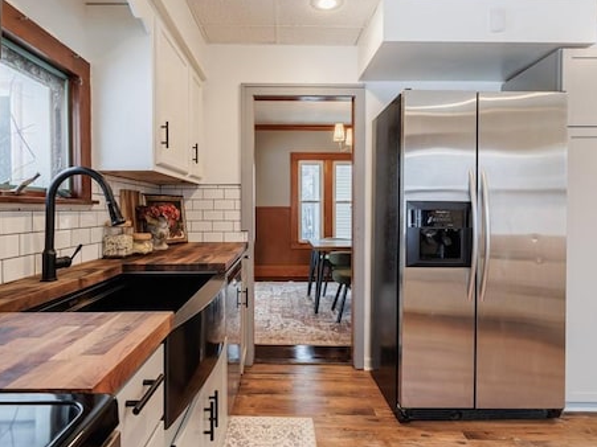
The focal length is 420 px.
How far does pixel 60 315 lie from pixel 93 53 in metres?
1.46

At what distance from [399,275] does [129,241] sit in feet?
4.70

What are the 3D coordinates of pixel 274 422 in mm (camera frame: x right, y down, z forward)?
(-127, 1056, 2200)

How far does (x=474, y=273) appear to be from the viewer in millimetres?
2185

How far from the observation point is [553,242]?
7.29 feet

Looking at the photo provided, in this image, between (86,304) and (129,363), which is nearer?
(129,363)

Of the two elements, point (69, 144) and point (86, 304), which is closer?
point (86, 304)

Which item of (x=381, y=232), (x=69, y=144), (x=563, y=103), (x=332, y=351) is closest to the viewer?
(x=69, y=144)

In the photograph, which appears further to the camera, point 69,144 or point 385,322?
point 385,322

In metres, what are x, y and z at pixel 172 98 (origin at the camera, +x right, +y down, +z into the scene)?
(-0.66, -0.66, 2.17)

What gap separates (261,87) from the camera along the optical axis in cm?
299

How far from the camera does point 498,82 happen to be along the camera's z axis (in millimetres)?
2962

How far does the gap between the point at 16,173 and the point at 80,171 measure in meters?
0.33

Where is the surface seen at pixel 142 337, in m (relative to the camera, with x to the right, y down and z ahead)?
(-0.31, 0.23, 0.81)

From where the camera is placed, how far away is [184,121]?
2397 millimetres

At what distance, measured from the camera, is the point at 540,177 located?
2.20 m

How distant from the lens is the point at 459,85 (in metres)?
3.03

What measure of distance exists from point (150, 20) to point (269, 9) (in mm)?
890

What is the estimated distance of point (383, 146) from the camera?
269 cm

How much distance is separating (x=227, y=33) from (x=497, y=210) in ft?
6.73

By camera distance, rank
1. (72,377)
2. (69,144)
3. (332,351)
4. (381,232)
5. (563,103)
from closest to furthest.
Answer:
(72,377)
(69,144)
(563,103)
(381,232)
(332,351)

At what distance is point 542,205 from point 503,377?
3.09ft

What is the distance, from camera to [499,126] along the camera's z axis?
218cm
